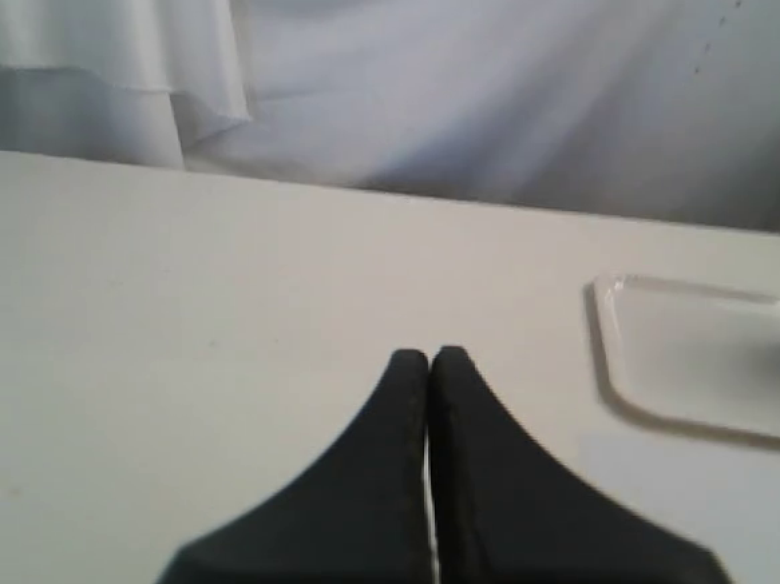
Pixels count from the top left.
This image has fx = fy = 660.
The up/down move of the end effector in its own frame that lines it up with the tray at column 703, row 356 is 0.181m down.
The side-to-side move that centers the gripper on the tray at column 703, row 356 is 0.207m right.
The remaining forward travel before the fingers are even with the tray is 0.338m.
